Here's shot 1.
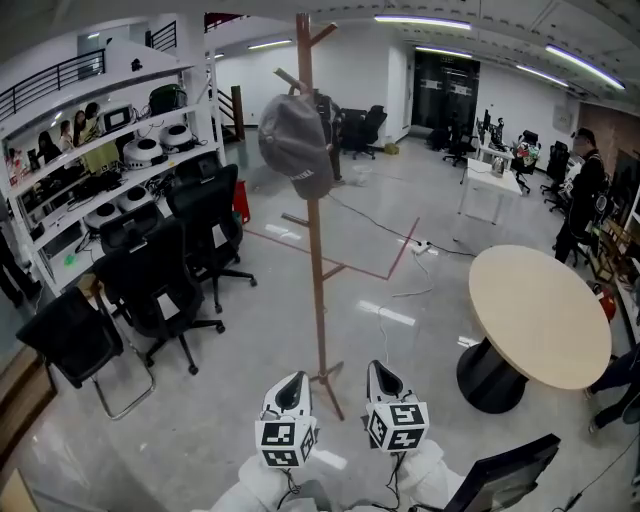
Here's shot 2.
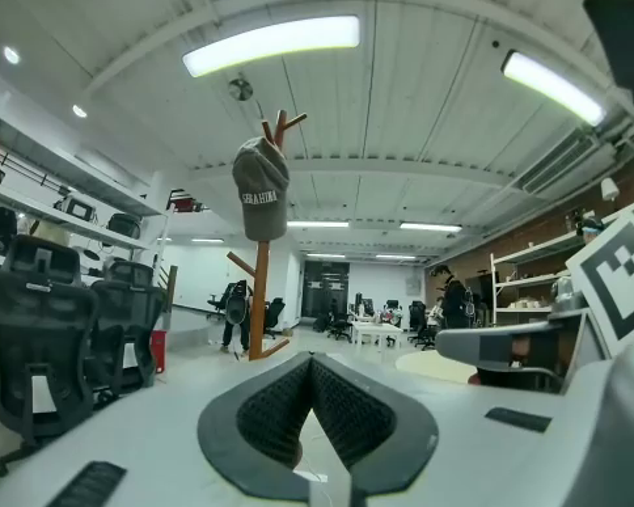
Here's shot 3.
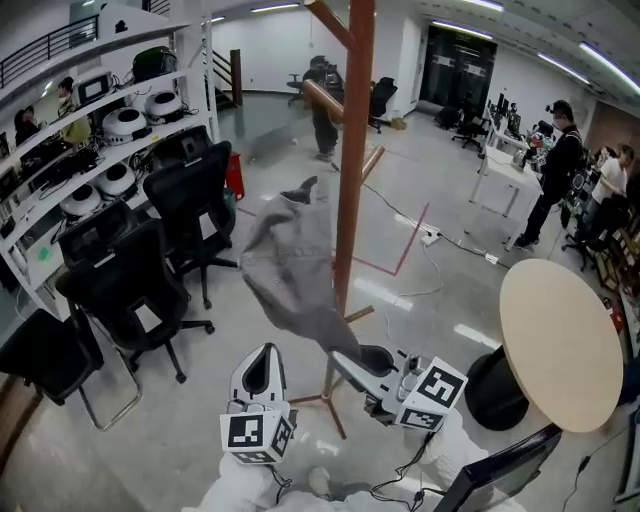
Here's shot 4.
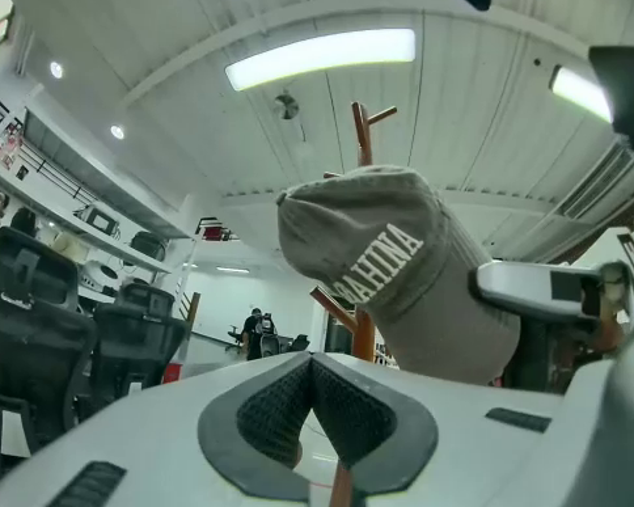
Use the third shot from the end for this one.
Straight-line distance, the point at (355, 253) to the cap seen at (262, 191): 4.93 m.
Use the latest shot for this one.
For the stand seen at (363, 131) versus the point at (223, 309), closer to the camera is the stand seen at (363, 131).
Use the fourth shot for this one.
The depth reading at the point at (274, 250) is 4.50 m.
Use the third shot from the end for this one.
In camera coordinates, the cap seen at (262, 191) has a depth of 0.44 m.
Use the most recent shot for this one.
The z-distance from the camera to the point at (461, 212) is 2.43 m.
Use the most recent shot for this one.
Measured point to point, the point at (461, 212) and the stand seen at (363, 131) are 2.82 m apart.
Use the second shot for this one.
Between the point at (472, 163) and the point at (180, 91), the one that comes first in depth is the point at (180, 91).
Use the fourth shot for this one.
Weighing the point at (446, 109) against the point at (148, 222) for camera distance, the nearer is the point at (446, 109).
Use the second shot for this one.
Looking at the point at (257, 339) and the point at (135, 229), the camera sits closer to the point at (257, 339).
